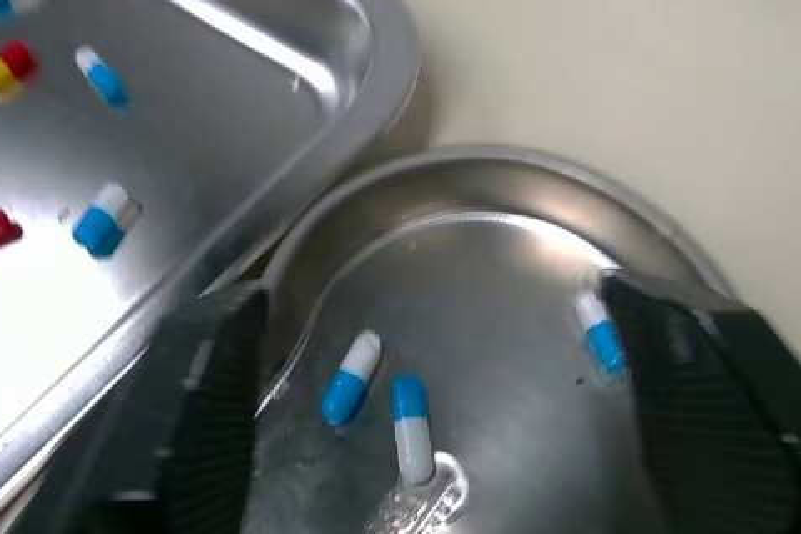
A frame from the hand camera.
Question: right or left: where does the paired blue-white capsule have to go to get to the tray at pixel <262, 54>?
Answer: right

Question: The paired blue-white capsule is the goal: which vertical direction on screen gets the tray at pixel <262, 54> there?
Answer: down

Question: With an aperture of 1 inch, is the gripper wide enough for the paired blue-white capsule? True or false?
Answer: True

